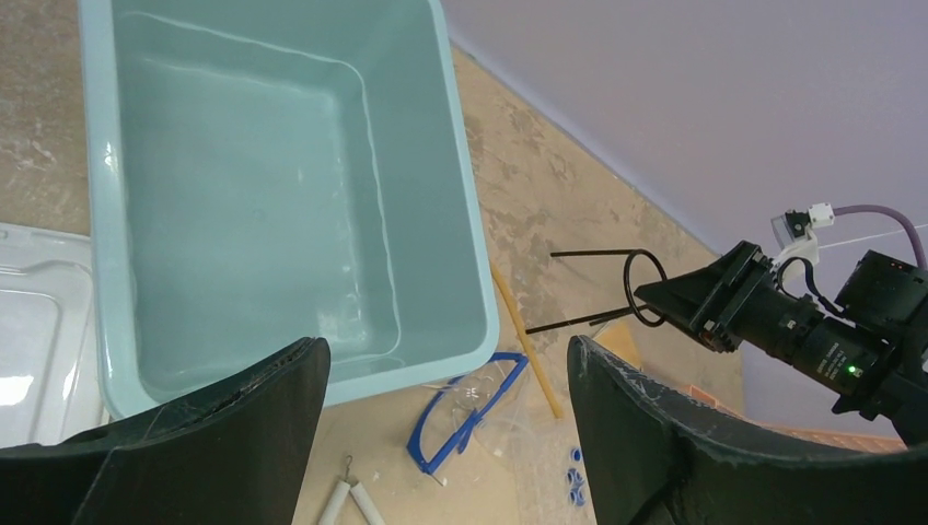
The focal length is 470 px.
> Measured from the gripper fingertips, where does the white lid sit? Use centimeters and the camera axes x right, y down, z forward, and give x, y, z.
(-23.4, 4.8, 11.9)
